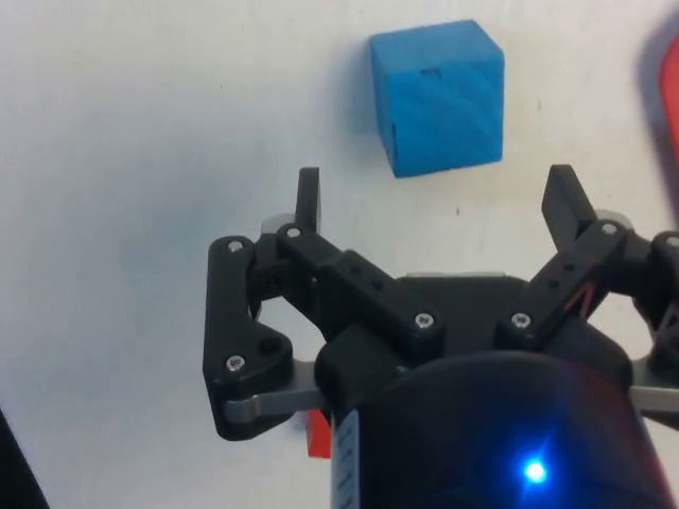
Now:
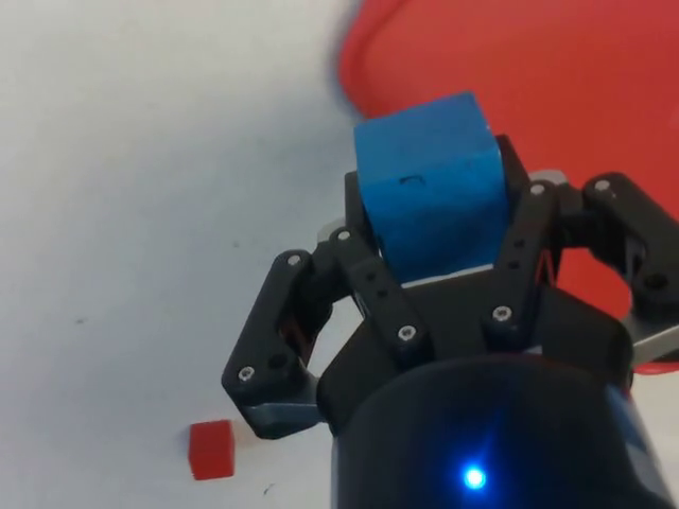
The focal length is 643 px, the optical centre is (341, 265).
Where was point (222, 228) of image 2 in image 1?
[455, 193]
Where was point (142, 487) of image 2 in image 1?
[226, 452]
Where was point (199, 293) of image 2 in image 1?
[396, 256]
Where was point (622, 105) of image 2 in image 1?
out of view
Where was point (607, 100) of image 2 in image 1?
out of view
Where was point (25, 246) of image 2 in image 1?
[253, 161]
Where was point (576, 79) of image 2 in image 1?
out of view
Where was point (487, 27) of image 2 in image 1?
out of view
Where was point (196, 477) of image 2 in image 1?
[310, 452]
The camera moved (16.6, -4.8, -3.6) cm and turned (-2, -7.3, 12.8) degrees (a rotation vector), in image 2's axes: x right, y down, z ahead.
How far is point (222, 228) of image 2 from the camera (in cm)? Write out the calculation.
In image 1: (455, 193)
Lens distortion: small
Corrected for the turn = (455, 193) rotated by (2, 7.3, -12.8) degrees = (520, 134)
Disparity in x = 520 - 222 = 298 px
Pixels from centre = 520 - 341 = 179 px
Depth = (focal length * move right - pixels from centre * move ahead) / disparity = (643 * 16.6 - 179 * (-3.6)) / 298 = (10673.8 - (-644.4)) / 298 = 11318.2 / 298 = 38.0 cm
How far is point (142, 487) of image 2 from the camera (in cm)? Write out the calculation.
In image 1: (226, 452)
Lens distortion: small
Corrected for the turn = (226, 452) rotated by (2, 7.3, -12.8) degrees = (350, 438)
Disparity in x = 350 - 142 = 208 px
Pixels from centre = 350 - 341 = 9 px
Depth = (focal length * move right - pixels from centre * move ahead) / disparity = (643 * 16.6 - 9 * (-3.6)) / 208 = (10673.8 - (-32.4)) / 208 = 10706.2 / 208 = 51.5 cm
